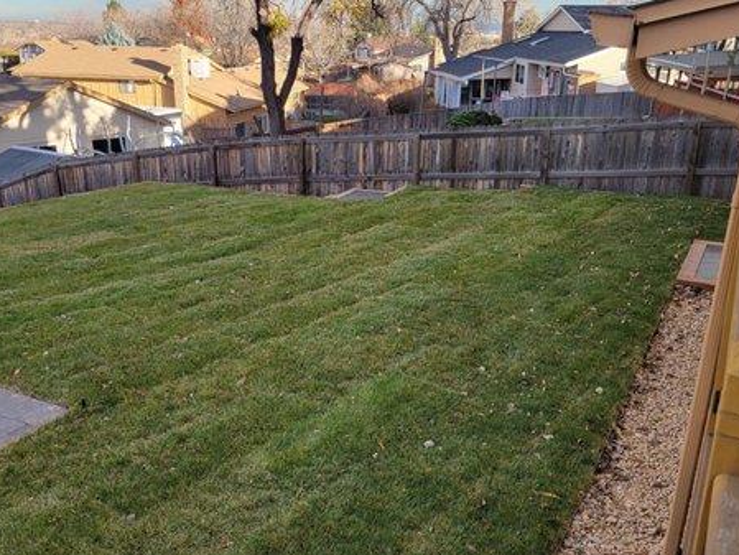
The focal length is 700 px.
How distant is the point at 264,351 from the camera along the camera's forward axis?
6.11 meters

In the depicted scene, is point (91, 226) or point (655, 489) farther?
point (91, 226)

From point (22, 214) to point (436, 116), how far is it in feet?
64.5

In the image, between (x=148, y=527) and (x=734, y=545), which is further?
(x=148, y=527)

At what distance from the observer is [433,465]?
4.39 meters

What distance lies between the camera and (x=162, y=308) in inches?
286

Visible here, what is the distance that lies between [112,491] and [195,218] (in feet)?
25.6

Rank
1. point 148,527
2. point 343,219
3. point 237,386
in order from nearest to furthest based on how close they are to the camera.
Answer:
point 148,527 → point 237,386 → point 343,219

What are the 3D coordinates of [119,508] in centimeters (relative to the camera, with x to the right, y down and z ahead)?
(-148, 136, 412)

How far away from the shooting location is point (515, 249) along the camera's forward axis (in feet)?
28.2

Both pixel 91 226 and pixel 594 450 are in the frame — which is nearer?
pixel 594 450

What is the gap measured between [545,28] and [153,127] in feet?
81.3

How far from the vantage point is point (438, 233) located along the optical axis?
9.80m

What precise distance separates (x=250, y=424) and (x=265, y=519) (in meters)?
1.07

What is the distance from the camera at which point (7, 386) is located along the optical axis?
5771 millimetres

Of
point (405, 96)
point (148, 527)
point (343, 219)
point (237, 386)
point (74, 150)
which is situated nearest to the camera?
point (148, 527)

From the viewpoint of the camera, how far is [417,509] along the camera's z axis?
3.99m

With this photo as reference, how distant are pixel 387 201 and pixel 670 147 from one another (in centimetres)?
466

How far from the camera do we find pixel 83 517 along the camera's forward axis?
403cm

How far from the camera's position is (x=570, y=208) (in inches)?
414

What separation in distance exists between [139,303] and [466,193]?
6.64m

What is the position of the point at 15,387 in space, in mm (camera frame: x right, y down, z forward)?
(-2925, 912, 5724)

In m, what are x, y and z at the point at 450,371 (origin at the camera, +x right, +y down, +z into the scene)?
(0.64, 0.74, 5.60)
